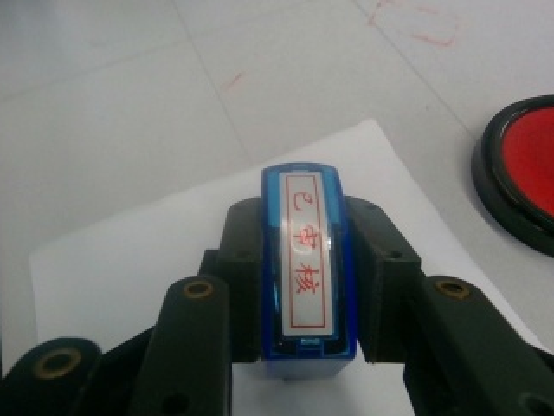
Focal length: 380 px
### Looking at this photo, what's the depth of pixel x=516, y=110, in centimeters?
15.2

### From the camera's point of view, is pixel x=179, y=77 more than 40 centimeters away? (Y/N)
N

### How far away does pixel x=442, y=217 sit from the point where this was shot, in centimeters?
14.4

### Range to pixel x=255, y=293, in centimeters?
7.7

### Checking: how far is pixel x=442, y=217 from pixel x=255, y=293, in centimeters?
9.6

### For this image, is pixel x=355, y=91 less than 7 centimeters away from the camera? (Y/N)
N

